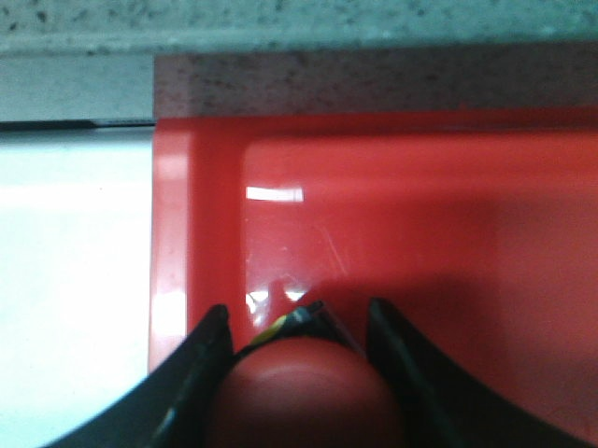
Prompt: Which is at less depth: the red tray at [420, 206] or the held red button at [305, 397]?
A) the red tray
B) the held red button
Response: B

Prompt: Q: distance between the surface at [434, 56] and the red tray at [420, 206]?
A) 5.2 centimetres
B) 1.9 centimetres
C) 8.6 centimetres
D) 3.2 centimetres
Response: C

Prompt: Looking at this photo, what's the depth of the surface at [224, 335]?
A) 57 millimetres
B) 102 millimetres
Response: B

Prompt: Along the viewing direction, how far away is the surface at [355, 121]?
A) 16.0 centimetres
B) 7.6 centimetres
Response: A

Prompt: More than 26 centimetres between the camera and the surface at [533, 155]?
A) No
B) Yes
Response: A

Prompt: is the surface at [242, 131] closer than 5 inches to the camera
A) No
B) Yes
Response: A

